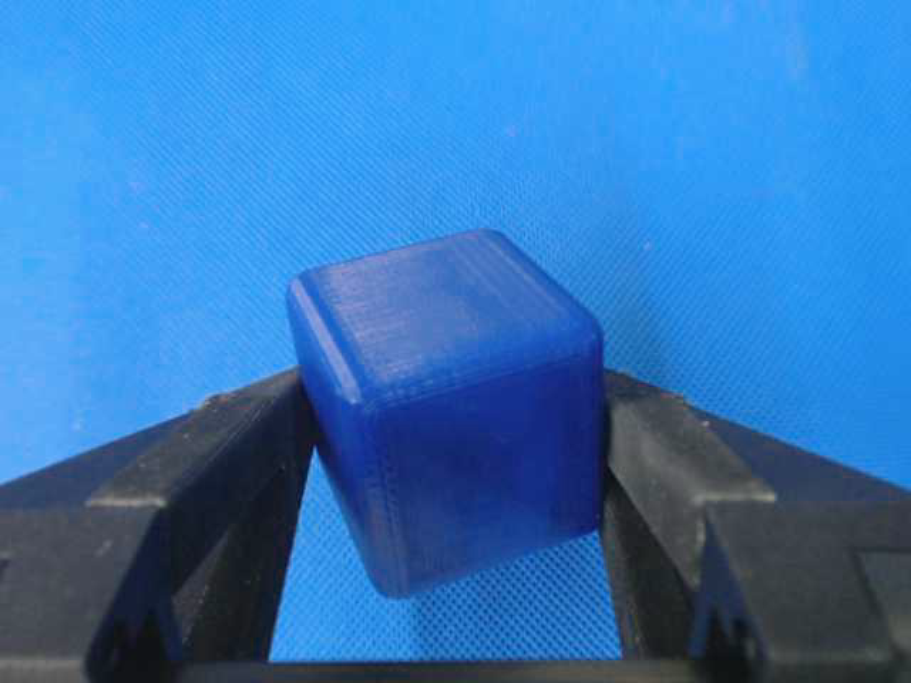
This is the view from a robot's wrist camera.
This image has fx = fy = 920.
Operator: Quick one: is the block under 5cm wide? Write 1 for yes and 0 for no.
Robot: 1
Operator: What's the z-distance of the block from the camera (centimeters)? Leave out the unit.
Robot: 11.7
